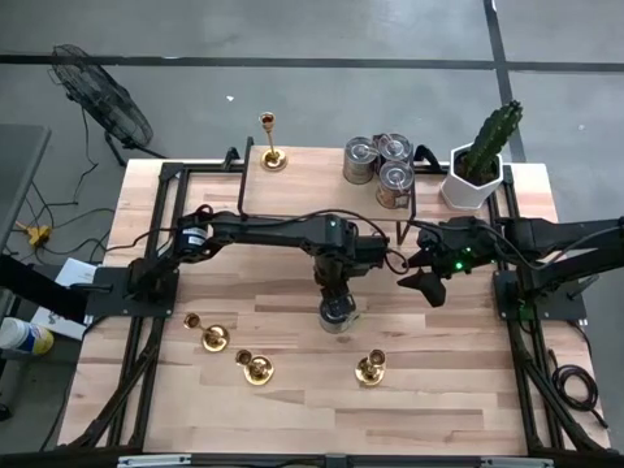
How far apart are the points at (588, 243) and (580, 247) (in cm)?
1.8
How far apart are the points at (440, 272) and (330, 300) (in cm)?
22.6
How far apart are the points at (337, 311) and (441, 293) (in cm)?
21.1
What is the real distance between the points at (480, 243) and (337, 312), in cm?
31.3
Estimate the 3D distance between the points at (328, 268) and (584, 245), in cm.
45.3
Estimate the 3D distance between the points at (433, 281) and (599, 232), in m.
0.284
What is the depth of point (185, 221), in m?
0.744
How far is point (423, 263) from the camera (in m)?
0.878
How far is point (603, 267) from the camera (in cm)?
79.1
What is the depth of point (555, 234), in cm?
70.1
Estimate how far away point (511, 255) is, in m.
0.703
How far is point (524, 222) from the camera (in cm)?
71.6
